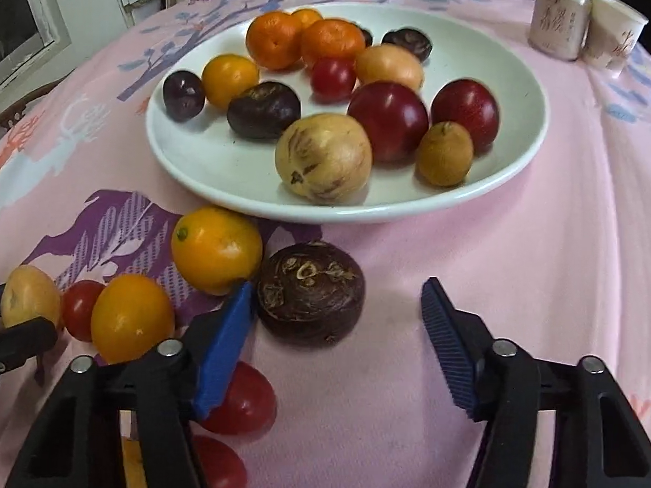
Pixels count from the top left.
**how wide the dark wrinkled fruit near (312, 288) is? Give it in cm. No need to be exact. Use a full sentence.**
The dark wrinkled fruit near (312, 288) is approximately 4 cm in width.

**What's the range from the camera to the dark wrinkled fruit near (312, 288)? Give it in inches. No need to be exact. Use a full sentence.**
The dark wrinkled fruit near (312, 288) appears at a camera distance of 4 in.

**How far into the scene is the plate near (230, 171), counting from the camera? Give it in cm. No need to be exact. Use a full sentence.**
The range from the camera to the plate near (230, 171) is 16 cm.

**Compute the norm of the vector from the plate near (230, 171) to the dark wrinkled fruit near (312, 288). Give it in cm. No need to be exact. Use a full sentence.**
The Euclidean distance from the plate near (230, 171) to the dark wrinkled fruit near (312, 288) measures 9 cm.

